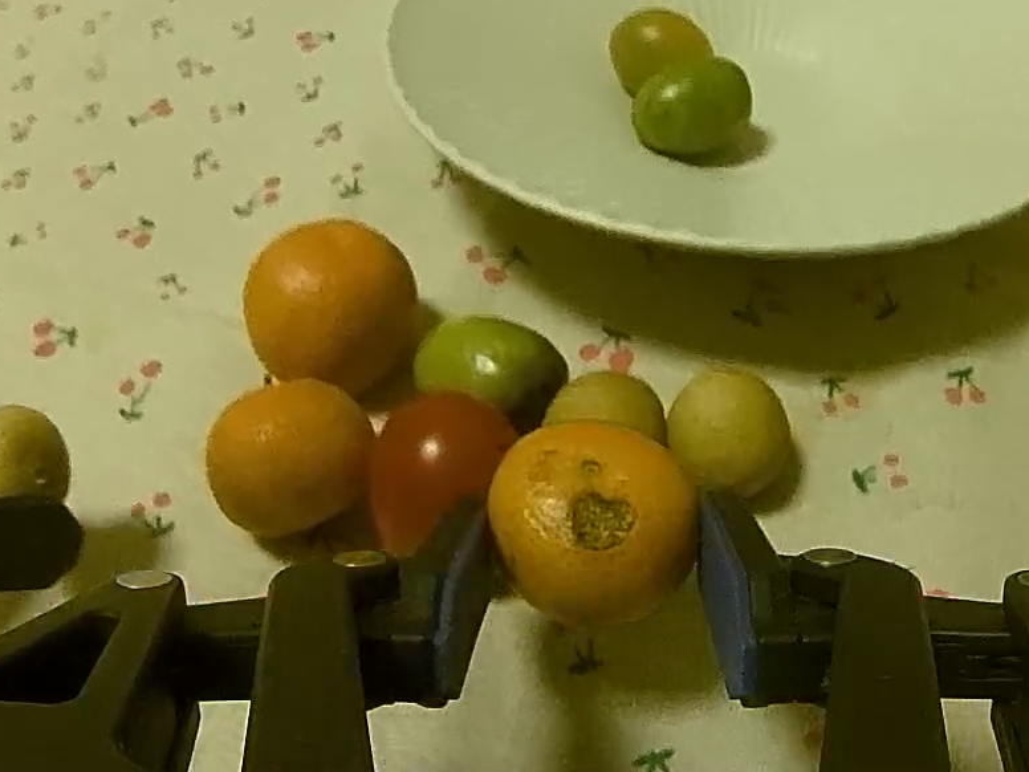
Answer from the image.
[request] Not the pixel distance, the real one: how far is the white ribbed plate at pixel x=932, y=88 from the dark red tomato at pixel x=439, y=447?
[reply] About 0.197 m, straight-line.
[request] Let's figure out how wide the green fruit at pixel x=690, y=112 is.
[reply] 0.034 m or so.
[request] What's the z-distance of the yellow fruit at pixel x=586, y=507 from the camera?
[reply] About 0.128 m from the camera.
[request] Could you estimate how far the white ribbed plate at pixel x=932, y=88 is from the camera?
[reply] 0.294 m.
